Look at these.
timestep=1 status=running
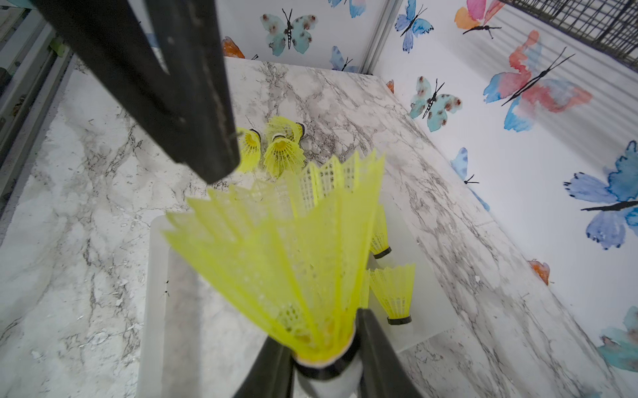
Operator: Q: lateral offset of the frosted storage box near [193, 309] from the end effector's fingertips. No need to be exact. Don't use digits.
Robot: Left by thirteen centimetres
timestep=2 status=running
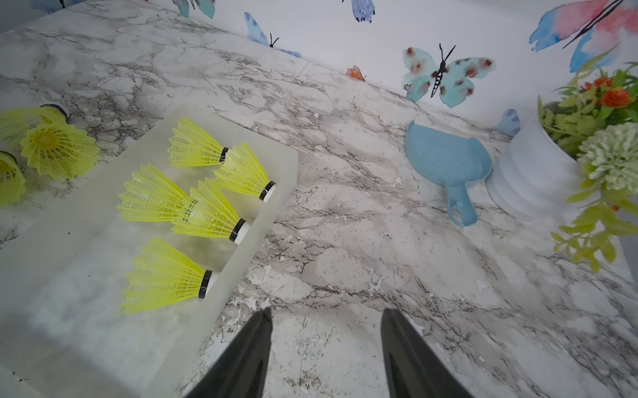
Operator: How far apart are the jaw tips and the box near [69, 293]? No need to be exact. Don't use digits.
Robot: Twenty-eight centimetres
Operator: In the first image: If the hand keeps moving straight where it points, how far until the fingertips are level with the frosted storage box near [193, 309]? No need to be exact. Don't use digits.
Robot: Nine centimetres
